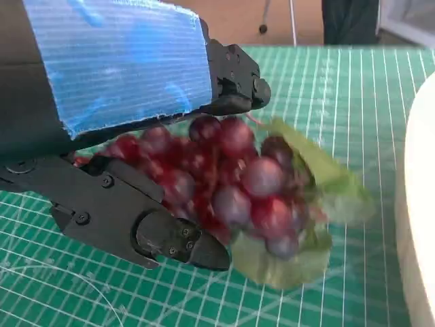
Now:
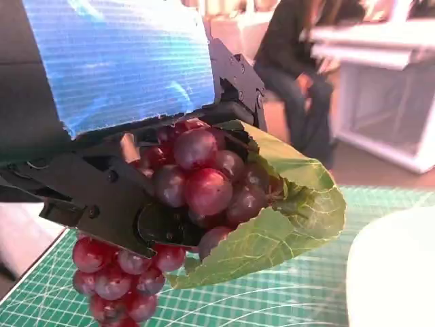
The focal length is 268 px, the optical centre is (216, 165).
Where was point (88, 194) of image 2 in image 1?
on the gripper
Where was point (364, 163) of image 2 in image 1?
hidden
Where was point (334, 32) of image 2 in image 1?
out of view
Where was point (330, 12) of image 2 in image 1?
out of view
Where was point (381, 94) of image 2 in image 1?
out of view
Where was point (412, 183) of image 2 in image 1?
out of view
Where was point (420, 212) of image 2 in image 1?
out of view
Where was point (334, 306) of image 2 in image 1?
[369, 181]
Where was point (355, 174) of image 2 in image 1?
hidden
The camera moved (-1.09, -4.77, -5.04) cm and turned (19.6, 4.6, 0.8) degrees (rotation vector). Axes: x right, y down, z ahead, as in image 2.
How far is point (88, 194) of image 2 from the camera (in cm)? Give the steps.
In image 1: it moves with the camera, so can't triangulate
Depth by eye: about 7.7 cm
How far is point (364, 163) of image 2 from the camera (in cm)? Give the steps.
In image 1: hidden, so can't triangulate
Depth by eye: about 177.1 cm
